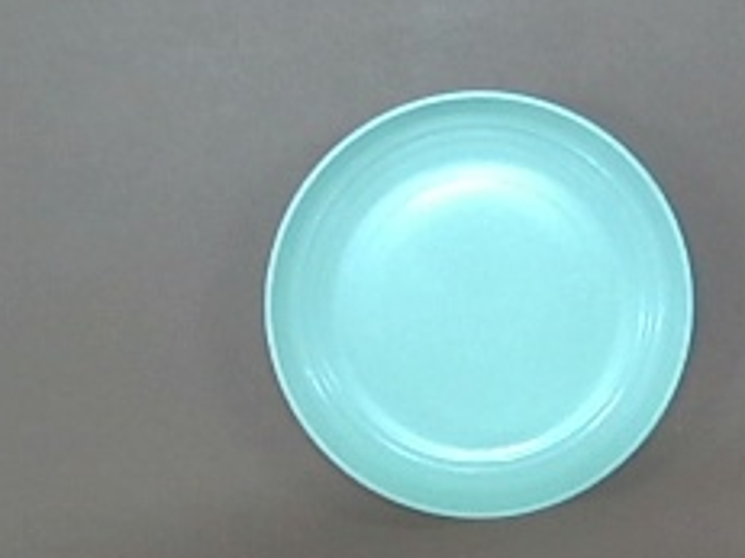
Tell me the width of the green plate in the real world. Answer in mm. Answer: 196 mm
Let me know the depth of the green plate. Answer in mm. Answer: 595 mm
